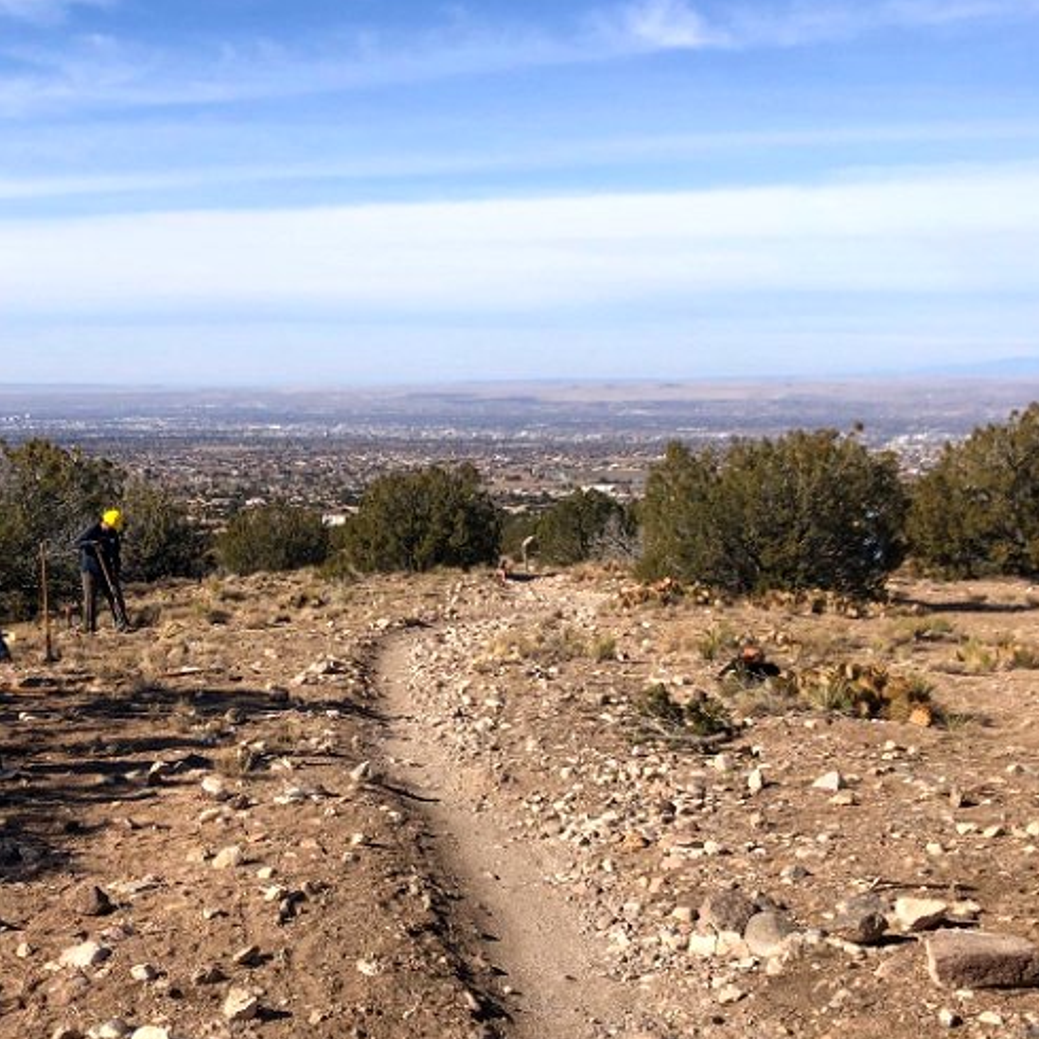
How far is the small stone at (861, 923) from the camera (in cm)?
627.0
